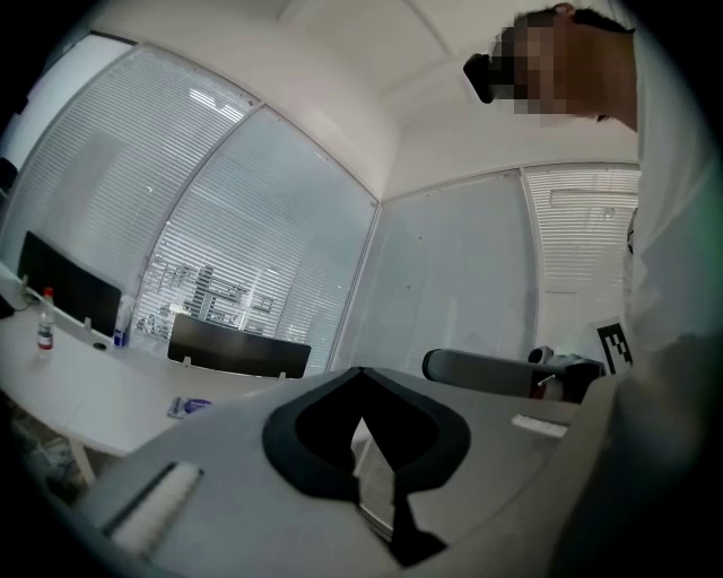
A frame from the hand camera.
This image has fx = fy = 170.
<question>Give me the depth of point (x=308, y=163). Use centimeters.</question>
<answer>about 96.0 centimeters</answer>
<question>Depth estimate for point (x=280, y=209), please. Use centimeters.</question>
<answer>about 88.0 centimeters</answer>
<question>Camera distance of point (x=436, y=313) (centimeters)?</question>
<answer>about 82.4 centimeters</answer>
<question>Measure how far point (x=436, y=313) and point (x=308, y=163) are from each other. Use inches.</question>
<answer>about 47.7 inches</answer>
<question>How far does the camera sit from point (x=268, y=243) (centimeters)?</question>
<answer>about 85.5 centimeters</answer>
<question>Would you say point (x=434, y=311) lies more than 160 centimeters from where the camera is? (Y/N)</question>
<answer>N</answer>
